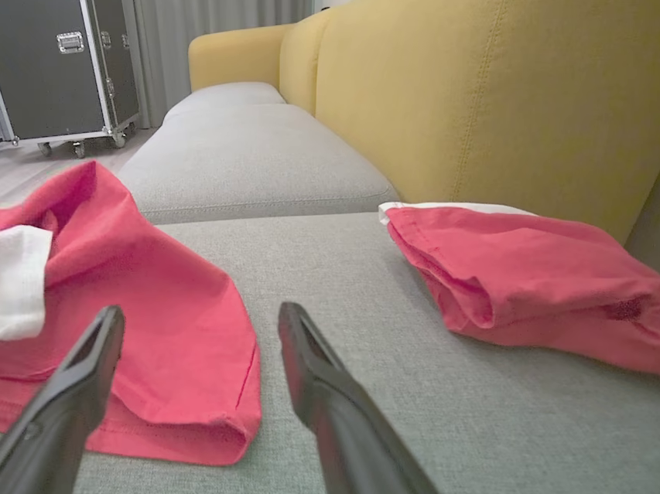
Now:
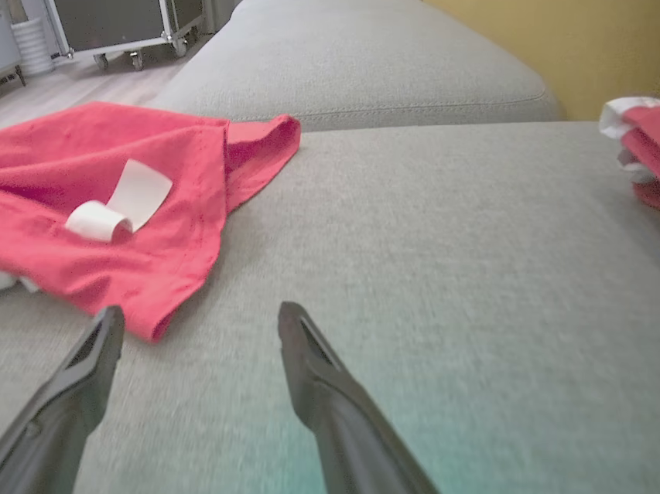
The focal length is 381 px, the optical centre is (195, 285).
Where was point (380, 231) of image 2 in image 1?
[256, 282]
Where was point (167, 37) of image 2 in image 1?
[107, 131]
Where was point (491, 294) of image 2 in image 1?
[312, 313]
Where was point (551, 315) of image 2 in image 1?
[341, 321]
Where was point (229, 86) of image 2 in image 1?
[163, 182]
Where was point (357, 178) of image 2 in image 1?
[247, 251]
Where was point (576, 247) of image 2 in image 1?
[363, 287]
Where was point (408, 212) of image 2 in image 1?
[274, 271]
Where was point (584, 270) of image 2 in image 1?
[364, 298]
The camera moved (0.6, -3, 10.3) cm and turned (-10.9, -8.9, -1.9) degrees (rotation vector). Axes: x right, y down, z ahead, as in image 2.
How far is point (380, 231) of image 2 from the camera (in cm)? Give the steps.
In image 1: (256, 282)
Lens distortion: small
Corrected for the turn = (256, 282) rotated by (10.9, 8.9, 1.9) degrees = (322, 210)
Disparity in x = 322 - 380 = -58 px
Pixels from centre = 322 - 195 = 127 px
Depth = (focal length * move right - pixels from centre * move ahead) / disparity = (381 * 0.6 - 127 * 10.3) / (-58) = (228.6 - 1308.1) / (-58) = -1079.5 / (-58) = 18.6 cm
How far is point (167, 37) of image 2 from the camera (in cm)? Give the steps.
In image 1: (107, 131)
Lens distortion: small
Corrected for the turn = (107, 131) rotated by (10.9, 8.9, 1.9) degrees = (169, 41)
Disparity in y = 41 - 37 = 4 px, too small to triangulate
Depth by eye ~ 224.8 cm
